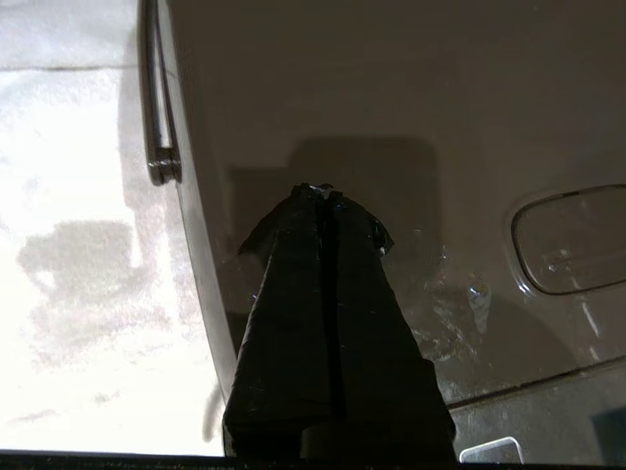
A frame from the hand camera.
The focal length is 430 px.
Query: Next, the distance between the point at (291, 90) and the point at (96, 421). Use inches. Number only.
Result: 10.7
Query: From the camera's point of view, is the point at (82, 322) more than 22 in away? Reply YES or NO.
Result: NO
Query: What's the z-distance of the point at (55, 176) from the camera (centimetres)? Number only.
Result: 34.0
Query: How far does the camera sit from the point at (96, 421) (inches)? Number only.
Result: 11.6
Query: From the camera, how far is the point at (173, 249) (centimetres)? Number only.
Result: 34.0
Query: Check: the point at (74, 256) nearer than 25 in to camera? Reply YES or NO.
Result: YES
